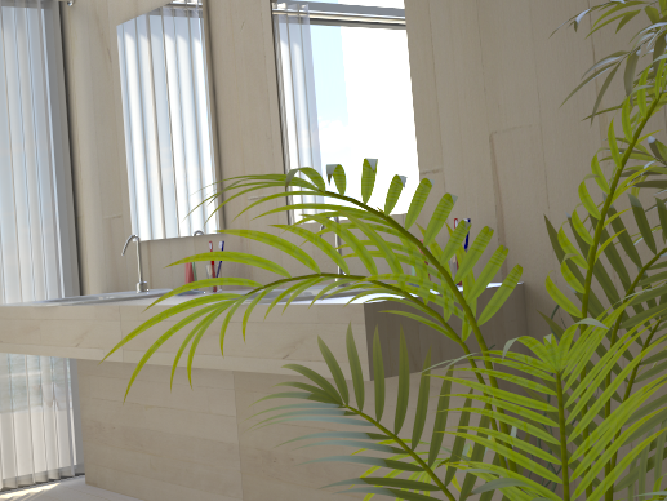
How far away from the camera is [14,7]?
477cm

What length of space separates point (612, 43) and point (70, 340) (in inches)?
83.1

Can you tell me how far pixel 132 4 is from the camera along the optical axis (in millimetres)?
4467

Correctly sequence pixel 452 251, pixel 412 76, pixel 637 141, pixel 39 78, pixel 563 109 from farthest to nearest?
pixel 39 78
pixel 412 76
pixel 563 109
pixel 637 141
pixel 452 251

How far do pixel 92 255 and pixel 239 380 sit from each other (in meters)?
1.38

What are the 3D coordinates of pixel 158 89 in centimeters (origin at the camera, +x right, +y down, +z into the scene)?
(-67, -61, 430)

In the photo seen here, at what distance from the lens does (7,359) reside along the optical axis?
15.2ft

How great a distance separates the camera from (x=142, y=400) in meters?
4.33

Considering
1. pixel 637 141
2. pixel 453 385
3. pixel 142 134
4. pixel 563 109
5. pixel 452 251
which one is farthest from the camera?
pixel 142 134

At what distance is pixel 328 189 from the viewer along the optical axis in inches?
140

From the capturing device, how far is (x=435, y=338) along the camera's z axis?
8.99ft

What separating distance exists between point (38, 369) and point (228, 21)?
68.5 inches

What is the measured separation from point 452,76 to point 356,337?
2.78 ft

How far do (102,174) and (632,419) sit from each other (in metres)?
3.64

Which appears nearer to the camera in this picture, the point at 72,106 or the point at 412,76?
the point at 412,76

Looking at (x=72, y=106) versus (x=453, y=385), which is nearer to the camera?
(x=453, y=385)

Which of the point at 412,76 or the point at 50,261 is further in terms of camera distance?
the point at 50,261

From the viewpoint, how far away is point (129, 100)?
4487mm

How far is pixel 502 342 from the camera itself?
9.44 feet

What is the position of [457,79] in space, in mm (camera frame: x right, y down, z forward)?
(334, -462, 3068)

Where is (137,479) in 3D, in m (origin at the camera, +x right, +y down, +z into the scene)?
(-0.75, 0.87, 4.40)

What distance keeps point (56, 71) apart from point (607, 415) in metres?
3.90

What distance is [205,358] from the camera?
10.4ft
